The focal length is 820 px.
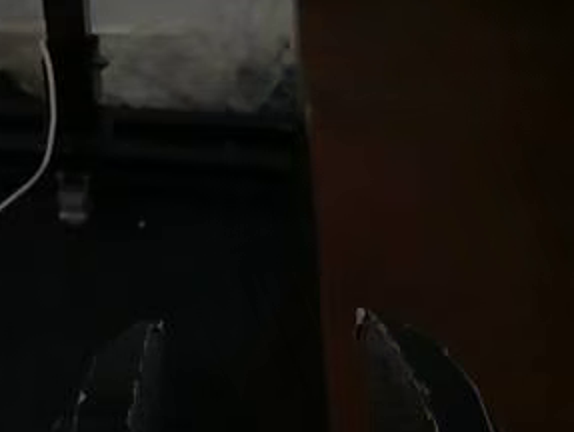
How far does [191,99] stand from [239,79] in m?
0.088

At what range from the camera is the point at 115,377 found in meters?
0.090

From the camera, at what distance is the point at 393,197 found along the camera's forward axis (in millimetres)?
332

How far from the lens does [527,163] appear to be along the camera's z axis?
35.3 centimetres

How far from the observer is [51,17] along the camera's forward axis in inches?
39.03

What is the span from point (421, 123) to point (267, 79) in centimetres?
98.8

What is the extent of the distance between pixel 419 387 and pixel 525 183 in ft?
0.877

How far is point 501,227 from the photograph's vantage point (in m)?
0.322

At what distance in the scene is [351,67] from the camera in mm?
404

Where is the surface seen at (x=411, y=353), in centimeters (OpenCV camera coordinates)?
(1.4, 1.6, 9.7)

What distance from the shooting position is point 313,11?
0.445m

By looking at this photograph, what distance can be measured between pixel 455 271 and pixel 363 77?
128 mm

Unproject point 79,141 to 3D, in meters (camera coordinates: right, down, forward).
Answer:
(-0.291, -0.105, 1.139)

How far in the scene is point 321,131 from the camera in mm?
364

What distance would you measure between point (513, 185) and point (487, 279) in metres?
0.056

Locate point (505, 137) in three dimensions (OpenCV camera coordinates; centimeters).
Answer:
(9.3, -3.3, 36.6)

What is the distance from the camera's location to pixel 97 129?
115.6cm
